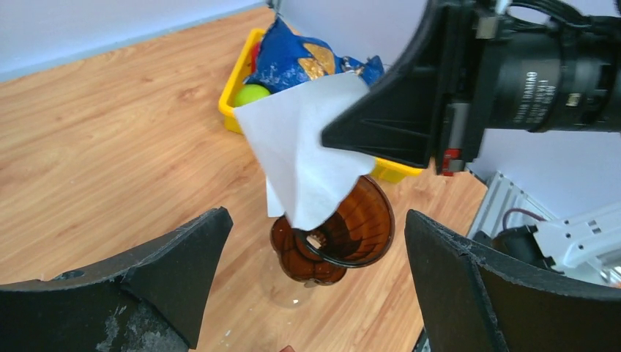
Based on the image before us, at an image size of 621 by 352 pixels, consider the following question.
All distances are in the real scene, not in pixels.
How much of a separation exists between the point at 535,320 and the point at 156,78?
634 millimetres

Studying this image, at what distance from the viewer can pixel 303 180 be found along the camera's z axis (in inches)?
8.59

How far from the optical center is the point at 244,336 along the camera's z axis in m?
0.39

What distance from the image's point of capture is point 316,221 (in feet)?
0.74

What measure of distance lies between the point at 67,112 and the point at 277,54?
1.095 feet

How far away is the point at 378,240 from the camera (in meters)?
0.30

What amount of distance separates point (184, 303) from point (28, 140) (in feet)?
1.60

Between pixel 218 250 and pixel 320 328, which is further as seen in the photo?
pixel 320 328

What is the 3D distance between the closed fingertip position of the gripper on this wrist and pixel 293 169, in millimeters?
70

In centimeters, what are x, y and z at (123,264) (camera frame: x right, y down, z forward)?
(-5.0, 2.2, 8.2)

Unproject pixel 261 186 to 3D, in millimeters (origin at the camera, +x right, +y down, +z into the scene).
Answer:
(-89, 13, 517)

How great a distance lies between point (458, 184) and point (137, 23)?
0.72 metres

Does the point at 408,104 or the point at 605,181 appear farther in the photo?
the point at 605,181

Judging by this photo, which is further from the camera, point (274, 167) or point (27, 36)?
point (27, 36)

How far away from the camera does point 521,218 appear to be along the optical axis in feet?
2.28

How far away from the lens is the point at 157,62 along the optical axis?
583 millimetres

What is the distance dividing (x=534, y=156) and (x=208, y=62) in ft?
2.37

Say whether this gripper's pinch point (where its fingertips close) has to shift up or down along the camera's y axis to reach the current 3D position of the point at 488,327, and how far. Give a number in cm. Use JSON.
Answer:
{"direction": "down", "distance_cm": 1.9}

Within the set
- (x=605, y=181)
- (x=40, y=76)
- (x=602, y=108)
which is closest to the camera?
(x=602, y=108)

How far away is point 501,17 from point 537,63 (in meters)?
0.04

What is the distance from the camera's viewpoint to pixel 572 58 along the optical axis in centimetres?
16.0

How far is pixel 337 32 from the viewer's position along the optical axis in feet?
2.65

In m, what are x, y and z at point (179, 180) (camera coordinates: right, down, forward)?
(-0.205, 0.003, 0.474)

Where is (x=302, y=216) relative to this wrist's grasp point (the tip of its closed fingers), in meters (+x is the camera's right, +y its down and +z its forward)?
(-0.008, 0.009, 0.069)

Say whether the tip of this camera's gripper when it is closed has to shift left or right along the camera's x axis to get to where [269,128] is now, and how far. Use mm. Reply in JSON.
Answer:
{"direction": "left", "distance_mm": 30}

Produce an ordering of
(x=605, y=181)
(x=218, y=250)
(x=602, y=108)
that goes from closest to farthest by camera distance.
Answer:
(x=218, y=250)
(x=602, y=108)
(x=605, y=181)

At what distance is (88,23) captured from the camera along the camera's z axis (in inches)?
20.70
